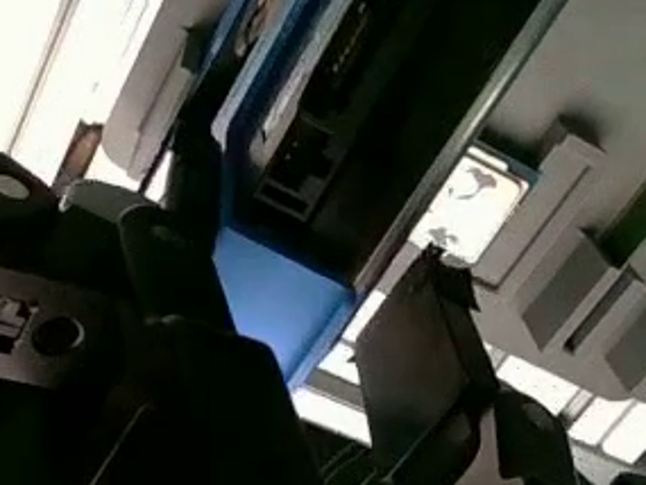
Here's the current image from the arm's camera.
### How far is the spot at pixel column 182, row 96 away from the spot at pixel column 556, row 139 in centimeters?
11.0 centimeters

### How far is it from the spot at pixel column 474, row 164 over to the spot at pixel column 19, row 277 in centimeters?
18.9 centimeters

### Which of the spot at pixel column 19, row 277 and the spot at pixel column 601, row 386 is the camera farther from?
the spot at pixel column 601, row 386

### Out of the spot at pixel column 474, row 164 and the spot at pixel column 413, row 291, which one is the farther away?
the spot at pixel column 474, row 164

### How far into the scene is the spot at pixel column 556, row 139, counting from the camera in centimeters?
27.3 centimeters

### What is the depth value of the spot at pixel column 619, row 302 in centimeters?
28.2 centimeters

